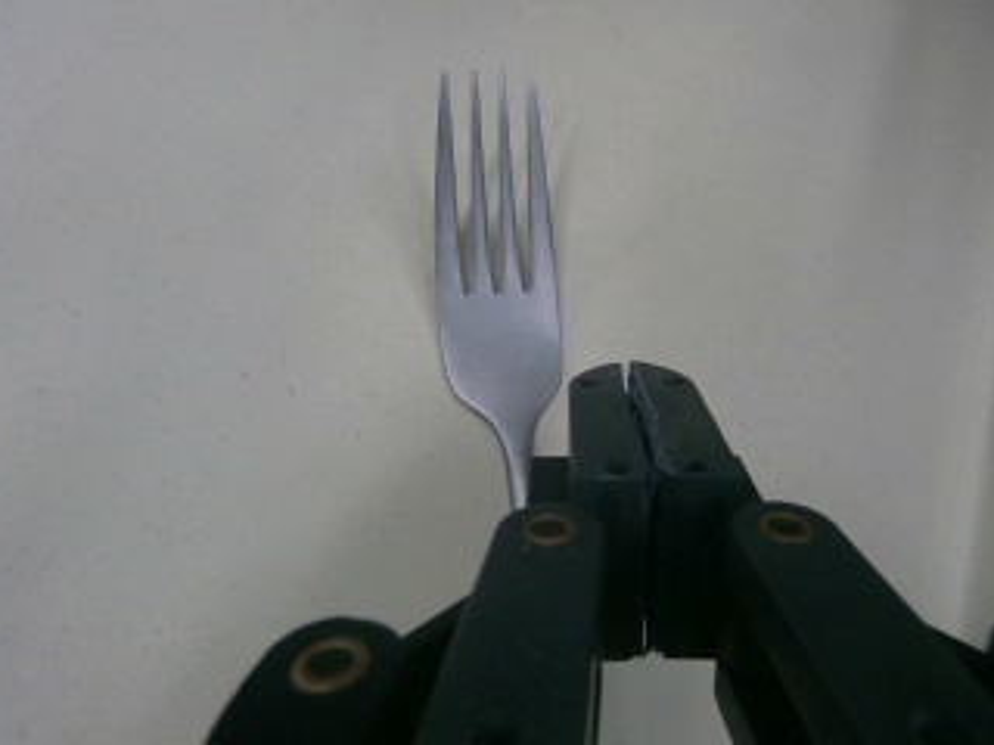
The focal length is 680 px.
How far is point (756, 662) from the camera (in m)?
0.066
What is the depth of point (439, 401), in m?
0.131
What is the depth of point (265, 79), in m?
0.145
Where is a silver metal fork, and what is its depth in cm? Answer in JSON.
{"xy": [498, 305], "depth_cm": 13.8}
